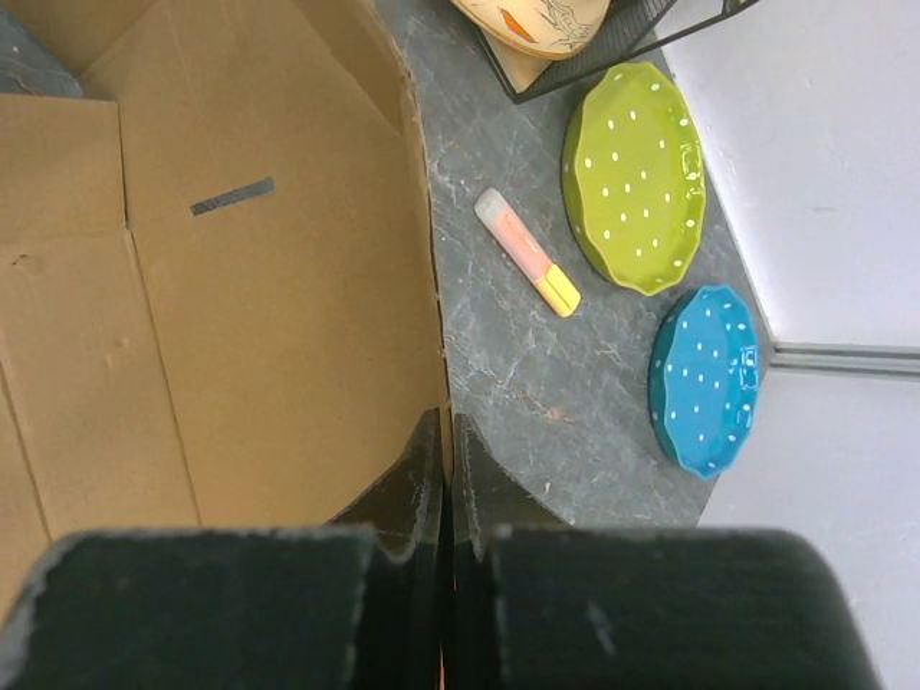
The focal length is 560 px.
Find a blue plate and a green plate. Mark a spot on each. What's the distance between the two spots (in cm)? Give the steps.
Blue plate: at (705, 373), depth ≈ 58.1 cm
Green plate: at (634, 186), depth ≈ 48.6 cm
Offset across the image ≈ 19.6 cm
Depth offset = 58.1 - 48.6 = 9.5 cm
Straight-line distance = √(offset across the image² + depth offset²) = √(19.6² + 9.5²) = 21.8 cm
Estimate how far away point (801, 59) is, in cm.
49.2
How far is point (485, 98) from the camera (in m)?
0.387
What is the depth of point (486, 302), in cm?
39.6
